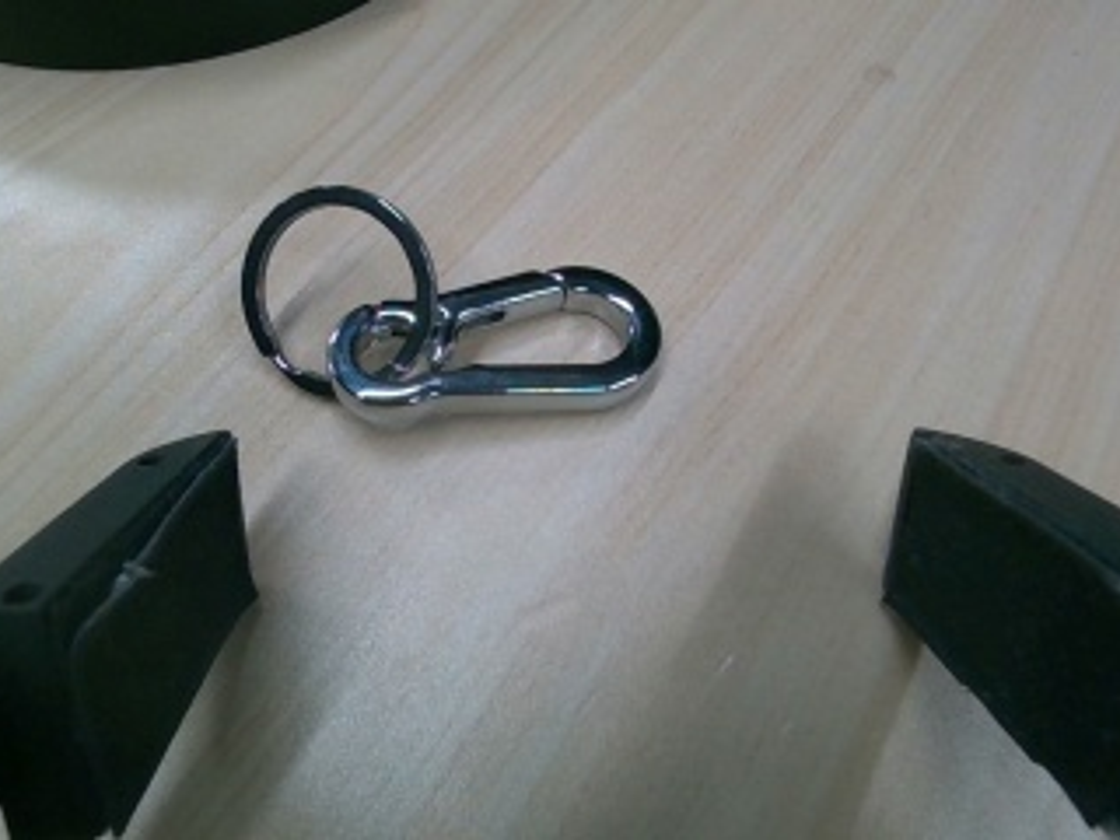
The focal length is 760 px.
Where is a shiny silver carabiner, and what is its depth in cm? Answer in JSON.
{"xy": [481, 390], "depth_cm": 10.9}
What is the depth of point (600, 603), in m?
0.101
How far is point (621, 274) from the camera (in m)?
0.126
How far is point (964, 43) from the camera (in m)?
0.155
